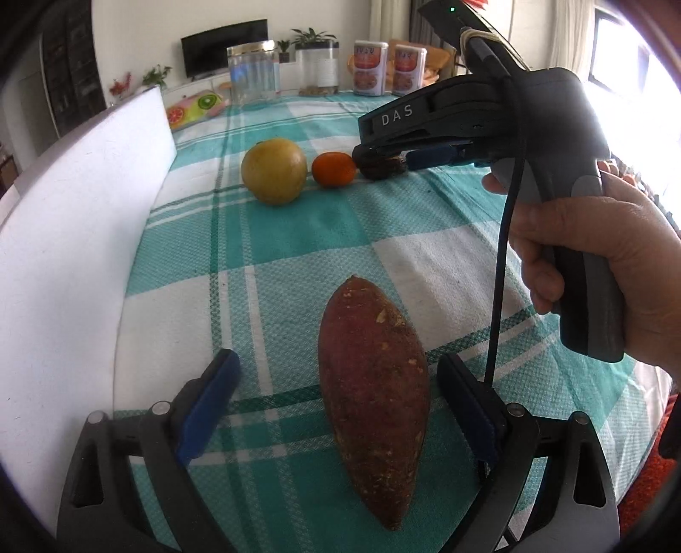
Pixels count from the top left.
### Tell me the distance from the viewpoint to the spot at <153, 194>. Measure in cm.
roughly 19.7 centimeters

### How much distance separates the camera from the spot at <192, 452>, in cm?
roughly 5.9 centimeters

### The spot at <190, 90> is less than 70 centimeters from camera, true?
nope

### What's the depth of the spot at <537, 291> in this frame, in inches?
roughly 4.2 inches

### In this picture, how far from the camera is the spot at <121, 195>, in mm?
roughly 137 millimeters

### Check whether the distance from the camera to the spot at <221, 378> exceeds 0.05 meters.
yep

